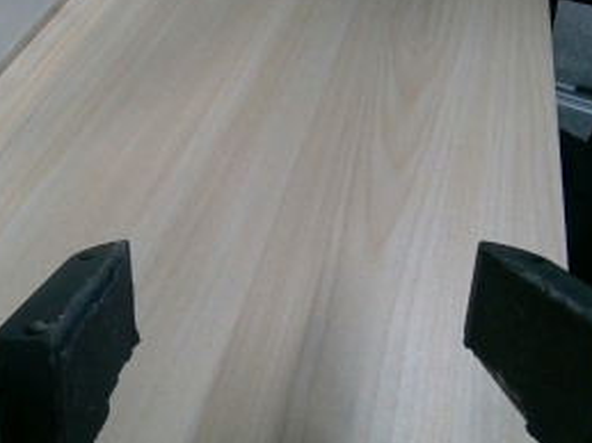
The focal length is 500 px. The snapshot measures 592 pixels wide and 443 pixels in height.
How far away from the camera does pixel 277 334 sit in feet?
0.496

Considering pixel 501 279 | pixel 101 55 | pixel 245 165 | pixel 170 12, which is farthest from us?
pixel 170 12

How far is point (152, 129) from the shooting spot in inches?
7.56

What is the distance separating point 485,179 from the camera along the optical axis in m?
0.207

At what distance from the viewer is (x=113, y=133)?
187mm

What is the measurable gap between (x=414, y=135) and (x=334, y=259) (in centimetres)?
7.5

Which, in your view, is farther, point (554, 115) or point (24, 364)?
point (554, 115)

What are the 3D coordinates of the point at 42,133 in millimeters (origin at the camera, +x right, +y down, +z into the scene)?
(-96, -33, 181)

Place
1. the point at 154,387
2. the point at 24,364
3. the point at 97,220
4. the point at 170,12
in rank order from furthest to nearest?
1. the point at 170,12
2. the point at 97,220
3. the point at 154,387
4. the point at 24,364

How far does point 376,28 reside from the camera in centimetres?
25.8

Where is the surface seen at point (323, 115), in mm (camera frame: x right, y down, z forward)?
(11, -45, 213)

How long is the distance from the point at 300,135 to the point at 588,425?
15.2 centimetres

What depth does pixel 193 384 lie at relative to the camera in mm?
138

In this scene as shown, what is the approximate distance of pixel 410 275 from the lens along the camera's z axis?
0.173 metres

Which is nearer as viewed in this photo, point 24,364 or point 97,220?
point 24,364

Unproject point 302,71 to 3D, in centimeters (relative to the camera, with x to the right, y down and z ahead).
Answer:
(0.3, -6.8, 22.8)

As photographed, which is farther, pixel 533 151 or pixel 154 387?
pixel 533 151

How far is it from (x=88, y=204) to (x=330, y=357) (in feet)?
0.316

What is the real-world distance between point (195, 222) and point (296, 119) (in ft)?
0.220

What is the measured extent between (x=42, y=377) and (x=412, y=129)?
186mm

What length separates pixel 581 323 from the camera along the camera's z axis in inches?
2.90

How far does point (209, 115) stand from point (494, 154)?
12.1 cm

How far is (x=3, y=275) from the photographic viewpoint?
14.6 centimetres
